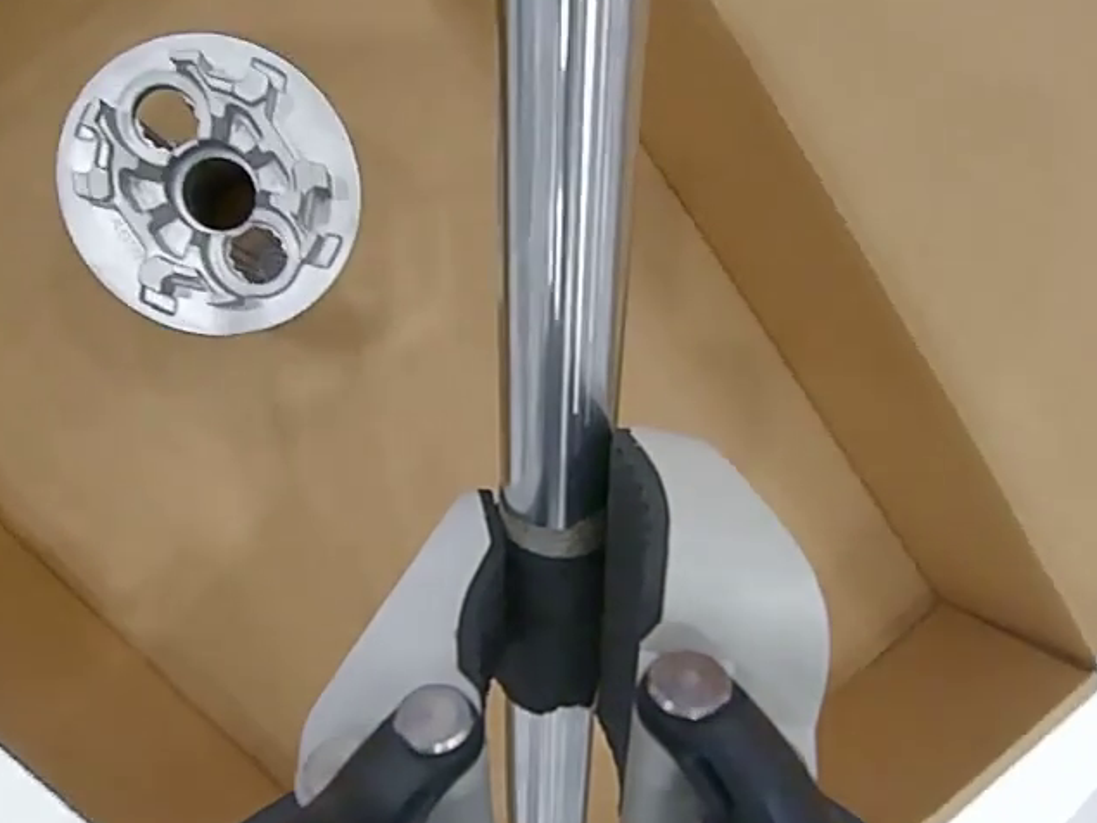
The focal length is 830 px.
[request] More than 12 centimeters wide: is that true of the round slotted metal disc near [208, 170]? Return a boolean.
[reply] False
[request] What depth does the camera see the round slotted metal disc near [208, 170] at, in centimetres? Round it.
[reply] 16 centimeters
